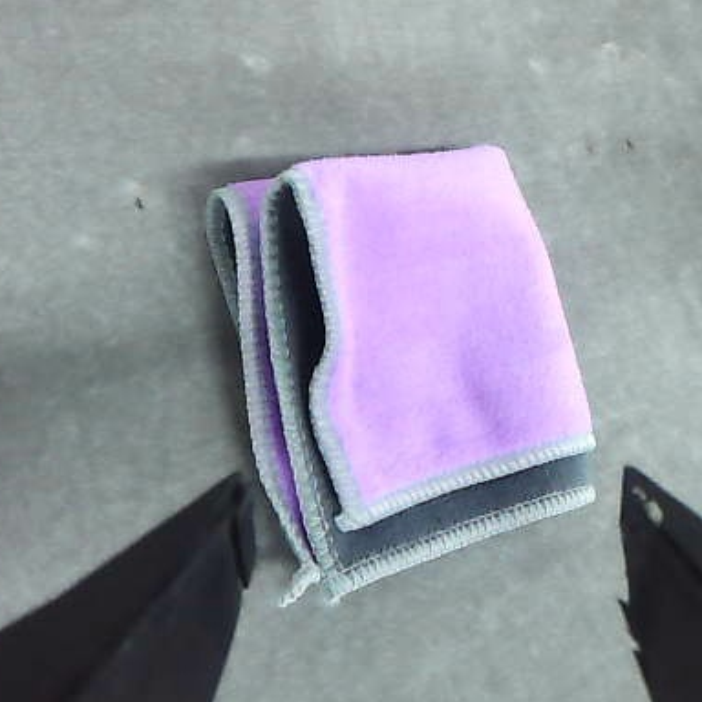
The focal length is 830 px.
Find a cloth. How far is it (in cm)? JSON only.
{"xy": [417, 395], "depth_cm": 25.9}
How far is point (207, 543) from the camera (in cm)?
10.1
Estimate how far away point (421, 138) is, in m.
0.323
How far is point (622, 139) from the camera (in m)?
0.377
